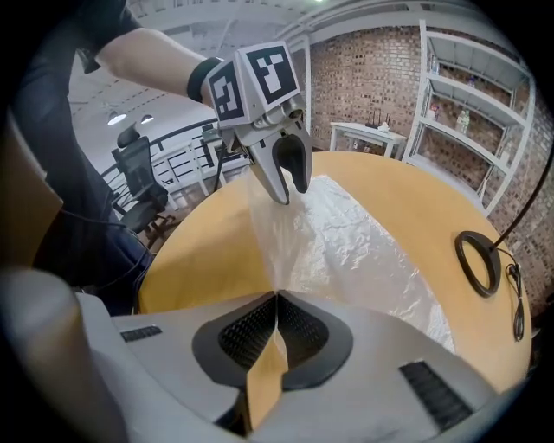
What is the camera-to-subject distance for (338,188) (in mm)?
256

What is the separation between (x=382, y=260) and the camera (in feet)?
0.45

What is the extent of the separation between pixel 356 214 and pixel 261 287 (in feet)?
0.60

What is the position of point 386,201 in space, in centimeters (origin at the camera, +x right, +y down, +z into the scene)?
(22.2, -4.4, 22.0)

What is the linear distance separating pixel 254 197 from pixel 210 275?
161 mm

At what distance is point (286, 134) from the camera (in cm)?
16.0

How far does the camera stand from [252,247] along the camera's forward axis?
17.4 centimetres

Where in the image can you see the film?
[346, 241]

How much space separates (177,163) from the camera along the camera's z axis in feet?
6.06

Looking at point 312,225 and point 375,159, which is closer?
point 312,225

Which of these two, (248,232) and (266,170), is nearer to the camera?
(266,170)

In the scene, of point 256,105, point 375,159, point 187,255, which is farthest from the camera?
point 375,159

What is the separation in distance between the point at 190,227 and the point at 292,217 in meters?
0.18

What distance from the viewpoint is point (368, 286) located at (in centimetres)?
12.2

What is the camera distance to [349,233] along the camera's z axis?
0.571ft

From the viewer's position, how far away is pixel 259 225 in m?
0.20

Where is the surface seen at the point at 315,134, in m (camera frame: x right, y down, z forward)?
(0.818, -1.910, 2.468)

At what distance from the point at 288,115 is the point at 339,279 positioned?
0.21 meters
